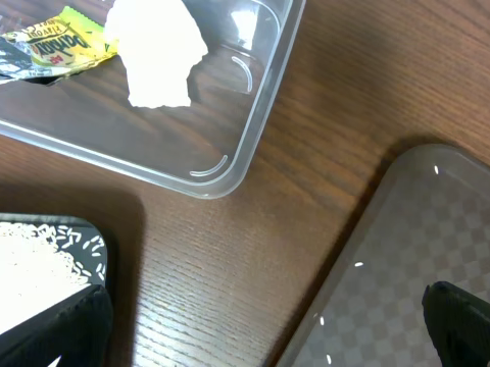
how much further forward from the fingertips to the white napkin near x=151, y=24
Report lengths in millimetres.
approximately 174 millimetres
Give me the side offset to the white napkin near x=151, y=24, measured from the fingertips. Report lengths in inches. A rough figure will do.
left by 3 inches
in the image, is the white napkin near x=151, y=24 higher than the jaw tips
yes
